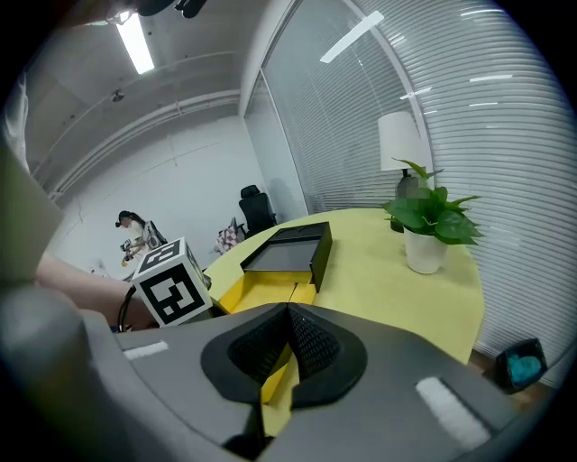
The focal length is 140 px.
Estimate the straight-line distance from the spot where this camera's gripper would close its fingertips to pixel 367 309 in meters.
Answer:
0.19

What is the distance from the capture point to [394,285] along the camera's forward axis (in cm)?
22.4

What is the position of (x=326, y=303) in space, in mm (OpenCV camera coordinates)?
(75, 143, 248)

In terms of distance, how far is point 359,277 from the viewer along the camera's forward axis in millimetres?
283

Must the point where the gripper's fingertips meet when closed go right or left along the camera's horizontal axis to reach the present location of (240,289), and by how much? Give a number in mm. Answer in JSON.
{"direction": "left", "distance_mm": 121}

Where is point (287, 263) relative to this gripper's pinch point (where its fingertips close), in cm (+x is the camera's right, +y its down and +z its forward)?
(0.2, 2.4, 21.3)

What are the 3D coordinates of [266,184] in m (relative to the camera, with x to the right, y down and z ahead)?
(-0.378, -0.790, 2.187)

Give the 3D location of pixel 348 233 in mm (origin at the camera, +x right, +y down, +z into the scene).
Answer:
(232, 6, 508)

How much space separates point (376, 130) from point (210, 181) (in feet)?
7.75

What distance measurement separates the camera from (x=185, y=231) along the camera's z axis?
2031 mm

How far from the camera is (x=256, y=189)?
220.8 centimetres

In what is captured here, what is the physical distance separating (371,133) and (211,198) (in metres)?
2.34

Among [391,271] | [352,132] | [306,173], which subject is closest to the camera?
[391,271]

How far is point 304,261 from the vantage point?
1.010 feet

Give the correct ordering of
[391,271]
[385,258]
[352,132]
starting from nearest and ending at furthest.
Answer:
[391,271], [385,258], [352,132]

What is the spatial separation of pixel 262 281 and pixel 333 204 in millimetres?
883

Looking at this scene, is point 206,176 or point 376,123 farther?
point 206,176

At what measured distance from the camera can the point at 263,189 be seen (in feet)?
7.85

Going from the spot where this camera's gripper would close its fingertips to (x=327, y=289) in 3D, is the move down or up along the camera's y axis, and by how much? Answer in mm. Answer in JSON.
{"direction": "down", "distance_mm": 74}

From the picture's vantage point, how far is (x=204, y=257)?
2231 millimetres

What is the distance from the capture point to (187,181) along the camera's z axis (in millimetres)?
1904

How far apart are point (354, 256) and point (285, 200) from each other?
1530 millimetres

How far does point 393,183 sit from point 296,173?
0.93 m

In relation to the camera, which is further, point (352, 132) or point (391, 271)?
point (352, 132)

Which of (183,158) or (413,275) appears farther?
(183,158)

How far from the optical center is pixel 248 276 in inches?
14.08

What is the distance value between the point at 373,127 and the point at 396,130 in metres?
0.36
